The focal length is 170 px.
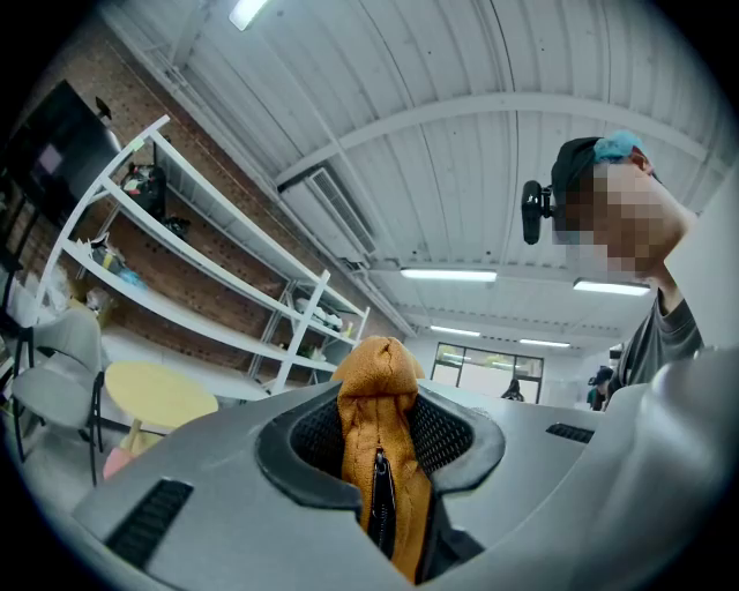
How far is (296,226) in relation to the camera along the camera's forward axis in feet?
7.01

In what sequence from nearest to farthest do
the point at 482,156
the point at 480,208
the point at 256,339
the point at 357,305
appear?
the point at 482,156
the point at 480,208
the point at 256,339
the point at 357,305

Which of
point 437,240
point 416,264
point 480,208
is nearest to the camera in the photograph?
point 480,208

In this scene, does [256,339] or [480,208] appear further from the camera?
[256,339]

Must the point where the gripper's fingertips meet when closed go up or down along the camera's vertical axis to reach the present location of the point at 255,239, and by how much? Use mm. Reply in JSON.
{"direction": "up", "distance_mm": 503}

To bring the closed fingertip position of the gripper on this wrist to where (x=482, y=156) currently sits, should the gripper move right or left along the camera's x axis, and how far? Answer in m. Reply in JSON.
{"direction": "right", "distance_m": 0.867}

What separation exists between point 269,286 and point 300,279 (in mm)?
391

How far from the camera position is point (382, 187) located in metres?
1.65

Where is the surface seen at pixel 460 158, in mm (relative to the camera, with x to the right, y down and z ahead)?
(720, -1103, 1133)

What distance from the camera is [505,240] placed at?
1621mm

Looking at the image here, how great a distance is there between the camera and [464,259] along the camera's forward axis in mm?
2203

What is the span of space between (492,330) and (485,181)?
3879mm

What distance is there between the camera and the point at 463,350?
199.77 inches

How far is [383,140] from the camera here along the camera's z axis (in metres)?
1.19

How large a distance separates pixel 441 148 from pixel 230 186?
208.0cm

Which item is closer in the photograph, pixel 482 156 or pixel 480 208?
pixel 482 156

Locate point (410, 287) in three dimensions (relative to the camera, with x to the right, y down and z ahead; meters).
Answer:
(0.772, -0.078, 3.508)

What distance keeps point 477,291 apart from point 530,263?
1125 millimetres

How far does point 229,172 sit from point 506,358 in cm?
712.7

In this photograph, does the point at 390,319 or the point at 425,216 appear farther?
the point at 390,319

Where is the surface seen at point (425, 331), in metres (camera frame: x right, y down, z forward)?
(1.786, 1.369, 5.669)

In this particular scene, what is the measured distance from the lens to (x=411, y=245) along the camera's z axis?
2333mm

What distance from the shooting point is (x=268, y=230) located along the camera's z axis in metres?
1.82

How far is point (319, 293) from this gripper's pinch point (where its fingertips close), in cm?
179.6

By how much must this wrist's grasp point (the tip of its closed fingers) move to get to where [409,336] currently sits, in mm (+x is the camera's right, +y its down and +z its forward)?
(1273, 1528, 5811)

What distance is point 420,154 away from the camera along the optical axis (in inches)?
47.86

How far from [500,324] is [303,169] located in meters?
4.35
